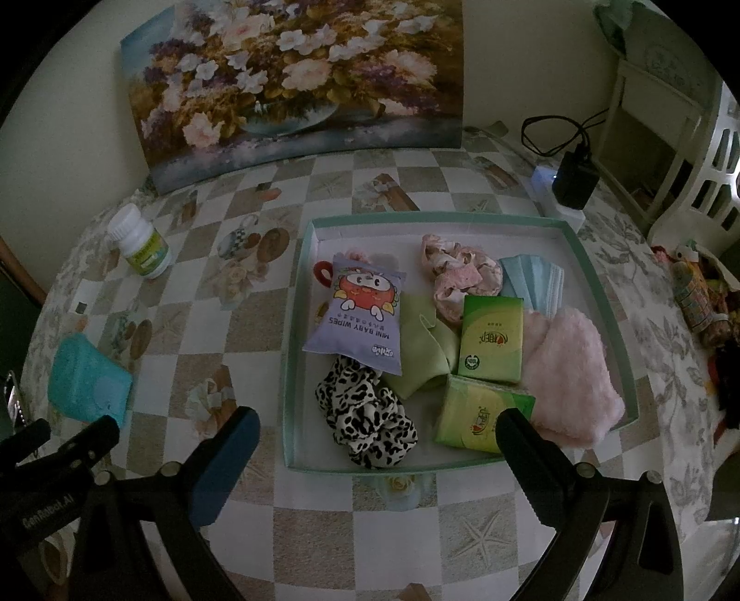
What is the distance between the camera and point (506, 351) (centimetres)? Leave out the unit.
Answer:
18.8
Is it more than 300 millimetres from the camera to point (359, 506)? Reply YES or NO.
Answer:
NO
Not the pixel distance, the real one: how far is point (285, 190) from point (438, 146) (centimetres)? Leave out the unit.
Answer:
25.9
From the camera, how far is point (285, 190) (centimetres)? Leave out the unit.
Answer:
35.4
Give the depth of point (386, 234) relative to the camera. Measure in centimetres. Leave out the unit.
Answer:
29.2
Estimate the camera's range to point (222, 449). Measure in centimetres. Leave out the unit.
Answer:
7.6
